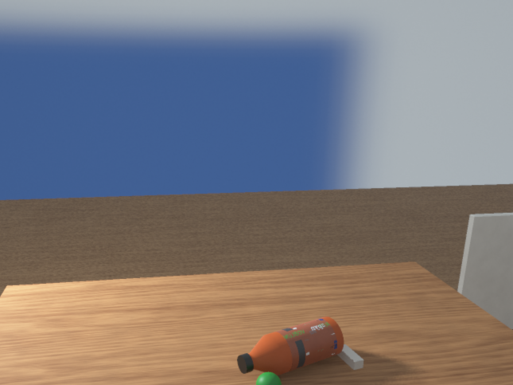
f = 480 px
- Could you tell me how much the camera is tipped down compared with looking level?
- About 14°.
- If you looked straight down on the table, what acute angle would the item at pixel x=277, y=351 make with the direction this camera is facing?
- About 57°.
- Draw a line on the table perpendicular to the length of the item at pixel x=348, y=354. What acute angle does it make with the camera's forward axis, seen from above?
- About 65°.
